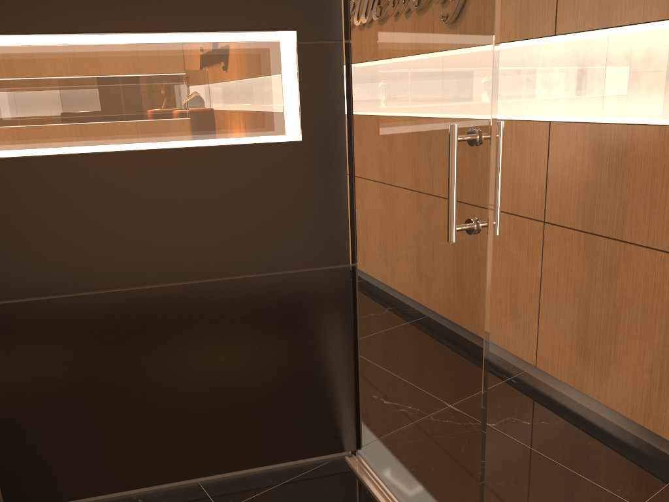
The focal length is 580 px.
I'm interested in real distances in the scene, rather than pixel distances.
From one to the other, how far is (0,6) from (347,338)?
5.73 ft

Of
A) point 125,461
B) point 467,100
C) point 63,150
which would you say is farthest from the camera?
point 125,461

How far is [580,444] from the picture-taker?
271 centimetres

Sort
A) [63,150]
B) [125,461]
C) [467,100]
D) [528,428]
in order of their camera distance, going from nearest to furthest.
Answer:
[467,100] → [63,150] → [125,461] → [528,428]

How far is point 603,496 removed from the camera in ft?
7.74

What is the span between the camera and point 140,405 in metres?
2.34

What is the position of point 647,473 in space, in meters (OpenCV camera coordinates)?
(1.34, 0.95, 2.49)

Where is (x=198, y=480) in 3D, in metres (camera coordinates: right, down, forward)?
(-0.60, 1.01, 2.55)

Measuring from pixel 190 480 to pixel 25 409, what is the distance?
75 cm

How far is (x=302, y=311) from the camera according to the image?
241 centimetres

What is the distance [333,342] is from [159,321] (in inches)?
28.5

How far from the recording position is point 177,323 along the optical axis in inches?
90.4

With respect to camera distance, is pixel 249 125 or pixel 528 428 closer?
pixel 249 125

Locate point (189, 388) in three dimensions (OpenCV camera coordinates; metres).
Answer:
(-0.60, 0.56, 2.37)

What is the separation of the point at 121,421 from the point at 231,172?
1101mm

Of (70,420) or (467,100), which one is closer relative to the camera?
(467,100)

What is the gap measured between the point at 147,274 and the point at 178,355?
0.36 meters

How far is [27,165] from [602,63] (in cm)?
239

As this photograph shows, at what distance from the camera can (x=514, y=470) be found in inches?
99.8

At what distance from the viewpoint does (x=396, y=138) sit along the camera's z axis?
1919 millimetres

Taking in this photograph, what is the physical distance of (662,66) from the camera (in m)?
2.32

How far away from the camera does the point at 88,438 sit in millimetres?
2323
